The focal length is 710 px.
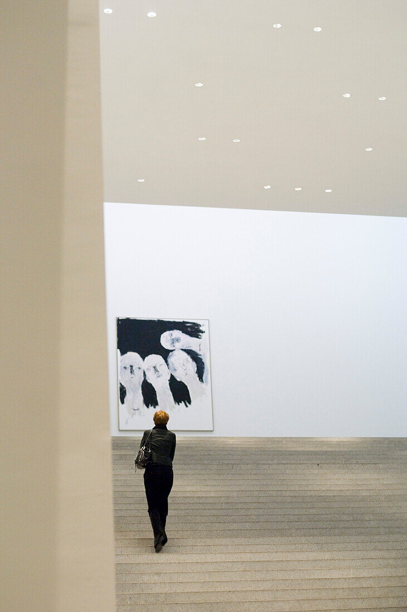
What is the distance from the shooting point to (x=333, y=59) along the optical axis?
32.9 feet

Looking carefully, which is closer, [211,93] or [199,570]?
[199,570]

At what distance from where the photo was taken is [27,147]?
1.94 meters

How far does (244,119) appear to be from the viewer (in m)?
11.7

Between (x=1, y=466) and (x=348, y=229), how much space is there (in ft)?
53.7

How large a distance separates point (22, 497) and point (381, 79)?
1011cm

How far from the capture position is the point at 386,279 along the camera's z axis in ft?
57.0

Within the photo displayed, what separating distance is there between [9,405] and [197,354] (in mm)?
14083

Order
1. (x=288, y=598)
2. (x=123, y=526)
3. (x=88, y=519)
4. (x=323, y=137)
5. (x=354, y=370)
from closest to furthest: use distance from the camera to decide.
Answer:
1. (x=88, y=519)
2. (x=288, y=598)
3. (x=123, y=526)
4. (x=323, y=137)
5. (x=354, y=370)

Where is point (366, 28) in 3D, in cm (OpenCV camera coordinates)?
(215, -366, 932)

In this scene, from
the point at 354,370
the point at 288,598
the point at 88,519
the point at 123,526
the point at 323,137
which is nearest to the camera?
the point at 88,519

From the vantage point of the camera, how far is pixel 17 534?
174 cm

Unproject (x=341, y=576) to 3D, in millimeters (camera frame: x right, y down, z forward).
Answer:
(1748, 3443, 8992)

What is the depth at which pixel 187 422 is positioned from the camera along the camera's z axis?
15.4 meters

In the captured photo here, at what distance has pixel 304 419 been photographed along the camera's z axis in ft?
52.8

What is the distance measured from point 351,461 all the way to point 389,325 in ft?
12.8

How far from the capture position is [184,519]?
432 inches

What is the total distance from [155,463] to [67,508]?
735cm

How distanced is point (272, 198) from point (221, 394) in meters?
4.47

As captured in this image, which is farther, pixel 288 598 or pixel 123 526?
pixel 123 526

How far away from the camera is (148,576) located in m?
8.47

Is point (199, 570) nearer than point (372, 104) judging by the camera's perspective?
Yes

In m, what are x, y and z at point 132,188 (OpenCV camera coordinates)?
(-1.46, -2.42, 14.53)
